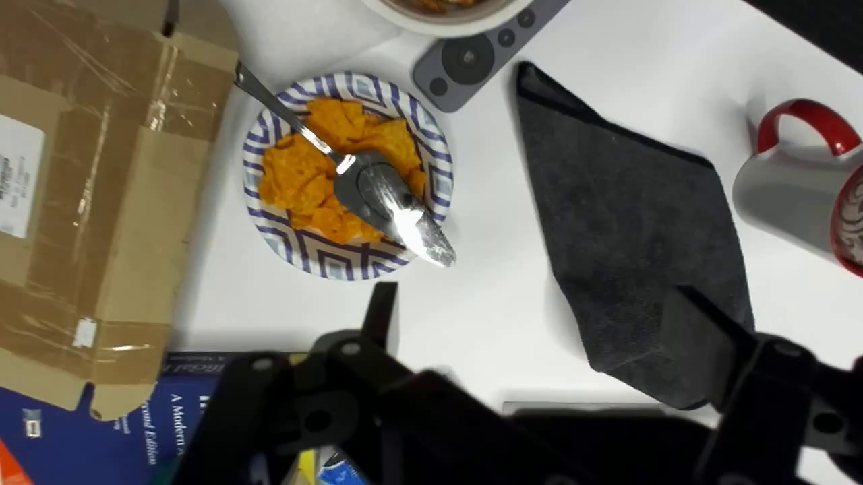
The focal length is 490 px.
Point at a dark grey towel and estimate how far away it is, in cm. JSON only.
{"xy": [639, 233], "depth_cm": 40.3}
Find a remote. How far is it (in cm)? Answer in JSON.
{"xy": [462, 61], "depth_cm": 36.2}
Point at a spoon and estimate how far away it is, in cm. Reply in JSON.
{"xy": [373, 192], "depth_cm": 35.7}
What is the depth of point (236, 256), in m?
0.395
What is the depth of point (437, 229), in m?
0.362
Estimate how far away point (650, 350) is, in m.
0.388
